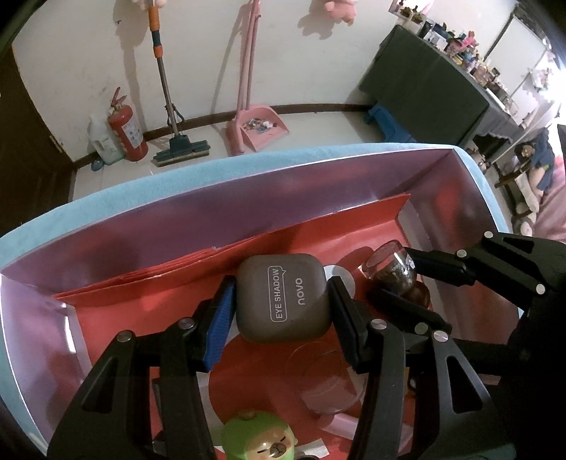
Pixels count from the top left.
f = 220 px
What's the spatial distance between the spot at 362,97 and the pink box near 248,209 in mm? No need to be exact. Just the number.
1545
Can you measure the spot at 373,57 to the spot at 369,75 in mm? No need to be exact. Just the number.
135
Which one is closer to the lens, the pink box near 248,209 or the spot at 270,77, in this image?
pink box near 248,209
Compare the spot at 362,97 with the spot at 369,75: which one is closer to the camera?
spot at 369,75
Depth-wise, which is further back, the spot at 373,57 or the spot at 298,355?
spot at 373,57
Where along the depth axis is the spot at 455,179, counting from the camera in mm? No need to be exact. Just the number.
125
